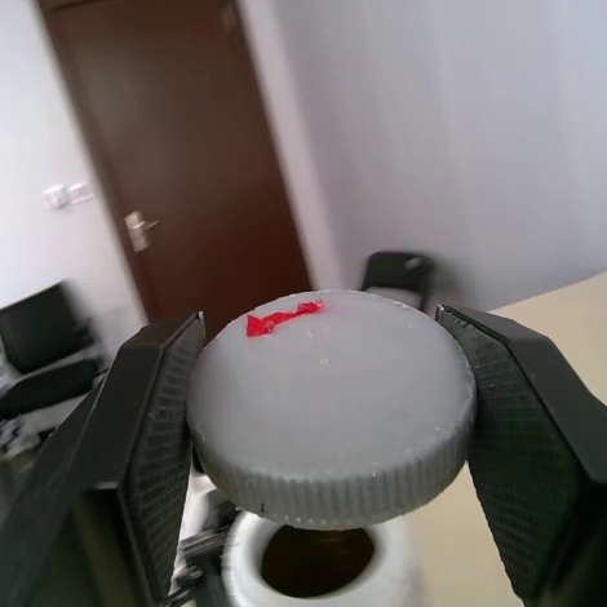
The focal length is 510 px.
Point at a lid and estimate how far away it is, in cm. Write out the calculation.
Location: (329, 417)
Endpoints: (187, 410), (474, 410)
Apparent size = 474 - 187 = 287 px
Real size ≈ 4.6 cm
Depth = focal length · real size / apparent size = 510 · 4.6 / 287 = 8.2 cm
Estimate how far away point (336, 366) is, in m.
0.09
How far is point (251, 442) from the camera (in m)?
0.08
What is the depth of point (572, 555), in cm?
6.3
